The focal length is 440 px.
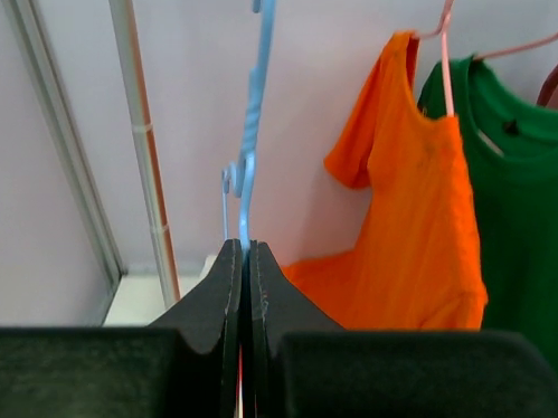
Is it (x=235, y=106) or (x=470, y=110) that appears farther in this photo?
(x=235, y=106)

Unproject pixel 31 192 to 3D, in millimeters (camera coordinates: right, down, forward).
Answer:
(-330, -22, 561)

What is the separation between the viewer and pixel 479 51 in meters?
0.576

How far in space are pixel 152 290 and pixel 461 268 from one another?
62.3 centimetres

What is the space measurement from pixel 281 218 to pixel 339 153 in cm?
17.2

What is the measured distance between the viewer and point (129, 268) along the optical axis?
82.3 cm

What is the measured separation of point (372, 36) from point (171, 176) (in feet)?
1.202

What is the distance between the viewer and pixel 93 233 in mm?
734

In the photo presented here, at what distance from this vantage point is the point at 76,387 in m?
0.031

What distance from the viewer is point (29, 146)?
0.553 m

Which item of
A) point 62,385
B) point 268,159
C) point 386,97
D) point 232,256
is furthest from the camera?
point 268,159

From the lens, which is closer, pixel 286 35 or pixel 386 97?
pixel 386 97

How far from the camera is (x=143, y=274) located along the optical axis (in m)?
0.808

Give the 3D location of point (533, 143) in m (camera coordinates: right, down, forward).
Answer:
(0.209, -0.054, 0.366)

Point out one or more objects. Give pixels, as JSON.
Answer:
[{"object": "bare light-blue hanger", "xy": [254, 93]}]

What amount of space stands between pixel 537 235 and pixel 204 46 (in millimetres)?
441

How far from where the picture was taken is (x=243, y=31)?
557 millimetres

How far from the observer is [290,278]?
2.588 ft
